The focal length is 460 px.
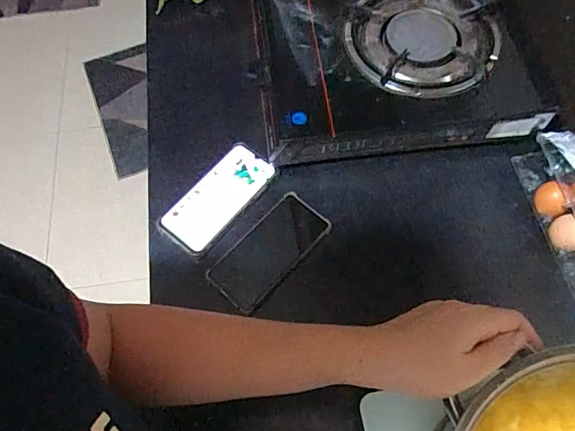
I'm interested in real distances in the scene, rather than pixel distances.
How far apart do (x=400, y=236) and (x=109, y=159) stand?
4.273 ft

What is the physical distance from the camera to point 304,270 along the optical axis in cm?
61.9

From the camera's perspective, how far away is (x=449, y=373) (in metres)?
0.323

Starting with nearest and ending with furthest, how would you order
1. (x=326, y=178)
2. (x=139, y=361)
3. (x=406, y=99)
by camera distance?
(x=139, y=361) < (x=406, y=99) < (x=326, y=178)

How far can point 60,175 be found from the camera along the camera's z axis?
5.561 ft

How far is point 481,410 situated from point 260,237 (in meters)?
0.338

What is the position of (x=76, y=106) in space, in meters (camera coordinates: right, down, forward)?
(-0.784, -0.404, 1.723)

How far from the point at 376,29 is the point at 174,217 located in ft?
1.218

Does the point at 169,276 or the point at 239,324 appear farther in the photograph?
the point at 169,276

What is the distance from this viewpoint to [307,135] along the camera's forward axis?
1.906ft

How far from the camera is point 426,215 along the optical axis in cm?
62.7

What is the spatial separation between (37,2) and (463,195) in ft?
6.956

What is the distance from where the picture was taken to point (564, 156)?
57.4cm

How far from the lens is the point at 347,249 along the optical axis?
63.0 cm

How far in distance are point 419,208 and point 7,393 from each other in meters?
0.528

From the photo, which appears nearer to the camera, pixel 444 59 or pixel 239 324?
pixel 239 324

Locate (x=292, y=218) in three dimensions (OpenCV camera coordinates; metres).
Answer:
(0.006, 0.005, 0.611)

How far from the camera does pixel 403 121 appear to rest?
1.864 feet

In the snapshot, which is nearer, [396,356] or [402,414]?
[396,356]

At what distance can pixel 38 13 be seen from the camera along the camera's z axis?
203.2 cm

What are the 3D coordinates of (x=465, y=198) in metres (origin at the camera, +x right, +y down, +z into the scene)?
(0.239, -0.023, 0.623)

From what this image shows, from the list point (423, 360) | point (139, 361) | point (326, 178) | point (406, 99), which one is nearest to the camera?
point (423, 360)

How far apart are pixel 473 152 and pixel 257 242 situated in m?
0.318
